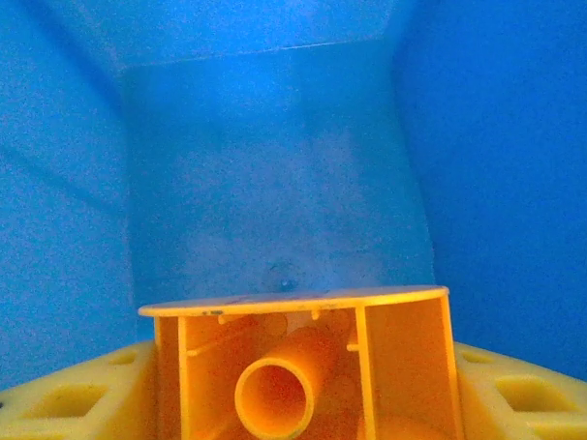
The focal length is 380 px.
**Question:** What's the as-the-crow-flies distance from pixel (455,406) to pixel (550,78) (centimeters)?
**Answer:** Around 7.6 cm.

**Question:** What's the as-the-crow-flies distance from pixel (419,79) to pixel (396,235) (centimeters)?
**Answer:** Around 6.4 cm.

**Question:** What's the as-the-crow-flies distance from pixel (248,349) to pixel (566,88) (centimeters)?
**Answer:** Around 9.7 cm.

**Question:** Verify: pixel (248,349) has smaller depth from the camera than pixel (262,6). Answer yes or no.
**Answer:** Yes.

**Question:** Given pixel (419,79) and pixel (566,88), return the one closer to the camera.
**Answer:** Pixel (566,88).

**Question:** Range to pixel (550,78) (centimeters)?
**Answer:** Around 8.8 cm.

**Question:** what depth is pixel (396,235) at
[centimeters]
**Answer:** Around 16.1 cm.

**Question:** How far does the camera sit from pixel (455,406) (centimeters)?
**Answer:** Around 7.0 cm.

